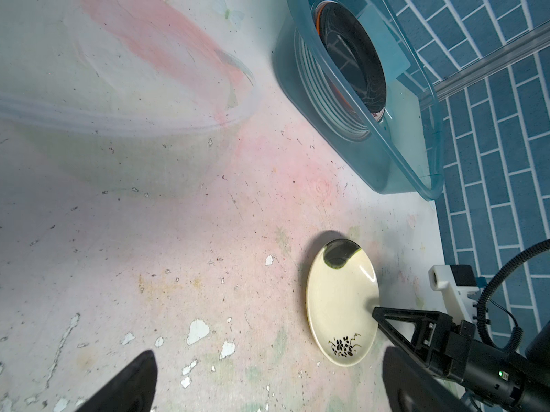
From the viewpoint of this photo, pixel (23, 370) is 0.13 meters away.
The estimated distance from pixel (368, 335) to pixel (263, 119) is 0.31 meters.
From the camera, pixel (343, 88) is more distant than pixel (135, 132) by 0.06 meters.
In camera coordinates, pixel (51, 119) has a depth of 0.17 meters.
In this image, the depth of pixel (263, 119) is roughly 0.30 meters.
